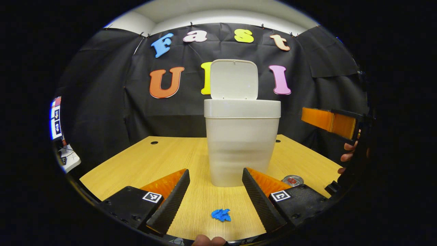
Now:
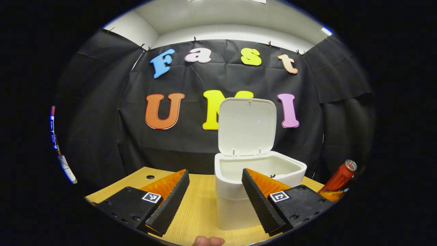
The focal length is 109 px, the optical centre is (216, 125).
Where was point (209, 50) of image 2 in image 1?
[205, 32]
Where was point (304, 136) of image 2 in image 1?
[297, 104]
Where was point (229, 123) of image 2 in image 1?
[217, 81]
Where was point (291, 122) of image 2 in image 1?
[282, 90]
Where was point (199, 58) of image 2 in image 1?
[196, 38]
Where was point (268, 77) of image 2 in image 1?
[260, 51]
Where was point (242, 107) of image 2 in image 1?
[227, 67]
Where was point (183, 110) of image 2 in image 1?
[183, 80]
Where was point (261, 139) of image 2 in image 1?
[247, 92]
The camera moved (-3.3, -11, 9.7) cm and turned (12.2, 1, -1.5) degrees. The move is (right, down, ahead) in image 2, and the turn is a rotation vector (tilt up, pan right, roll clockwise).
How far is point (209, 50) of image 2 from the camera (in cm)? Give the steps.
Same point in image 1: (205, 32)
Lens distortion: too large to triangulate
Estimated depth ~ 70.1 cm
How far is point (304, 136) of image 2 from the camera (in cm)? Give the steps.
Same point in image 1: (297, 104)
Lens distortion: too large to triangulate
Estimated depth ~ 62.7 cm
